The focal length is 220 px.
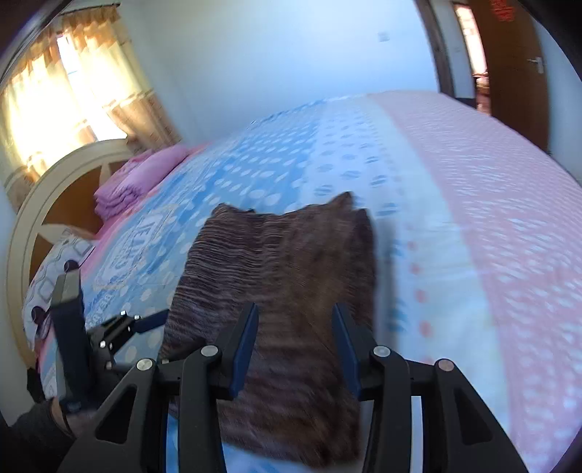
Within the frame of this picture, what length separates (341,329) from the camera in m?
0.094

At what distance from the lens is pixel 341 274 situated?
0.196 m

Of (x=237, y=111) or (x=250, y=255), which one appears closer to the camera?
(x=250, y=255)

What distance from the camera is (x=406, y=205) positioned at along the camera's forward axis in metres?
0.256

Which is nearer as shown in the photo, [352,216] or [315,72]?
[352,216]

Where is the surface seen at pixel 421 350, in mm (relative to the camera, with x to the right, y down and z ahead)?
(99, 77, 139)

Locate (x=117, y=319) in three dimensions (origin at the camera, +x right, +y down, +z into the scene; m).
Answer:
(-0.213, 0.084, 0.199)

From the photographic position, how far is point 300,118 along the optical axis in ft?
2.677

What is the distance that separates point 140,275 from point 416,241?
18.71 inches

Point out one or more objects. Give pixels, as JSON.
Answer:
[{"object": "headboard", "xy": [22, 226]}, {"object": "pink dotted band", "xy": [491, 218]}]

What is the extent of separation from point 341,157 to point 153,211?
592mm

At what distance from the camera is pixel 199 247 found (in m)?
0.258

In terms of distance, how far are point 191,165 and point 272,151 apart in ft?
1.651

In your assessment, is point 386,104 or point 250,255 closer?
point 250,255

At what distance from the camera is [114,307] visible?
1.083 feet

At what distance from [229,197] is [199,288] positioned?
0.287m

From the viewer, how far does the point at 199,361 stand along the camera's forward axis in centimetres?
6.8

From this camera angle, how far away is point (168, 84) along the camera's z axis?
1.482 meters
